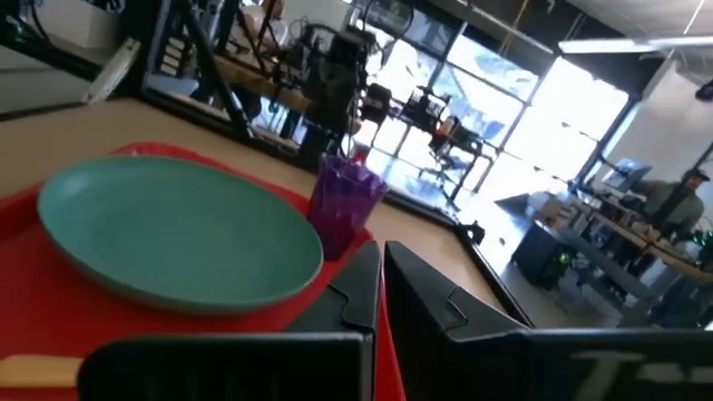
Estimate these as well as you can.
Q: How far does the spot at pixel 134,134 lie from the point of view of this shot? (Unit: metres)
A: The camera is 0.618 metres from the spot at pixel 134,134.
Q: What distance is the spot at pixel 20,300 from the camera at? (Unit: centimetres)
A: Around 26.8 centimetres.
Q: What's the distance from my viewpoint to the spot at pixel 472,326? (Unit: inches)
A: That's 2.4 inches.
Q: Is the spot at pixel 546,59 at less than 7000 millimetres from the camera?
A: Yes
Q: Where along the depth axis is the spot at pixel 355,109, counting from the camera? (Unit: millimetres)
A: Roughly 589 millimetres.
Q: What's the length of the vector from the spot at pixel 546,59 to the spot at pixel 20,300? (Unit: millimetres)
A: Roughly 5787 millimetres.
